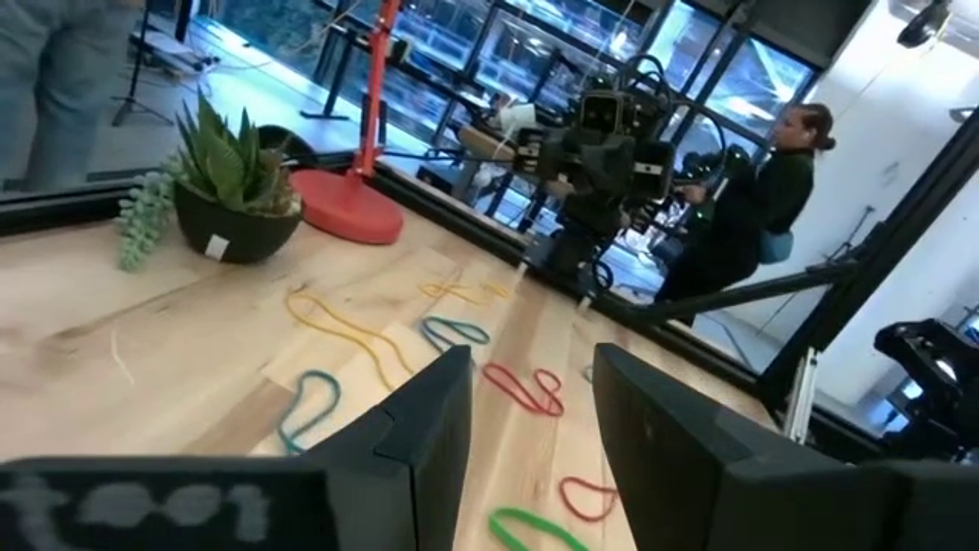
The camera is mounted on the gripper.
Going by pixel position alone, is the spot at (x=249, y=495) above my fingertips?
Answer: No
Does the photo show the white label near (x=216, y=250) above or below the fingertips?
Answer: Above
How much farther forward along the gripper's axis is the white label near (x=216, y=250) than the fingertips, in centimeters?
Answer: 29.1 cm
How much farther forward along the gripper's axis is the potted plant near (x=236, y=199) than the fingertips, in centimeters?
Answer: 27.9 cm
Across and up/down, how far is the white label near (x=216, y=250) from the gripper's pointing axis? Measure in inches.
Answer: Left 9.4 in; down 2.3 in
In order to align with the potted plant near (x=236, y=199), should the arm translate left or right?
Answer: Left
